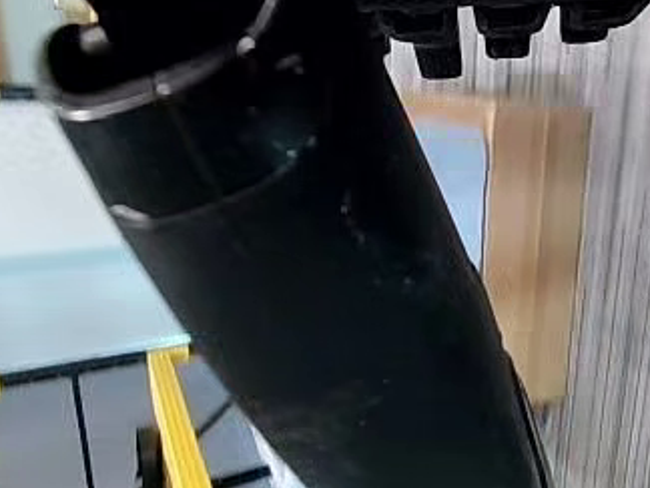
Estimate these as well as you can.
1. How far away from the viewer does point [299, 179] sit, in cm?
Approximately 5.9 cm.
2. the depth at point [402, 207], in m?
Approximately 0.063 m.
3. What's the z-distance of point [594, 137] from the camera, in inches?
Approximately 33.2 in.
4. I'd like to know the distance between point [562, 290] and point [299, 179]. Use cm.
Approximately 92.0 cm.
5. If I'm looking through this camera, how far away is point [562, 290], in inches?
Approximately 35.3 in.
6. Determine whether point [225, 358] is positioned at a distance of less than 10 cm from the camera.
Yes.
